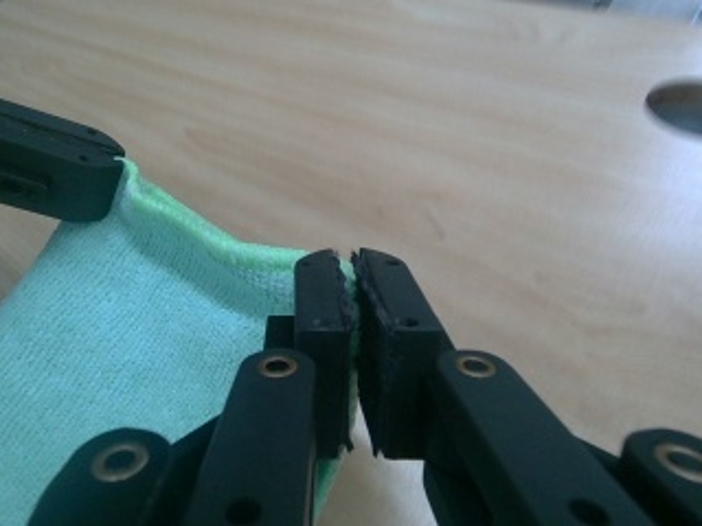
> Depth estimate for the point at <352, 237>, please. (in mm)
203
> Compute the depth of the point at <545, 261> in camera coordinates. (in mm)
190
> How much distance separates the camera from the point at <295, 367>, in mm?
69
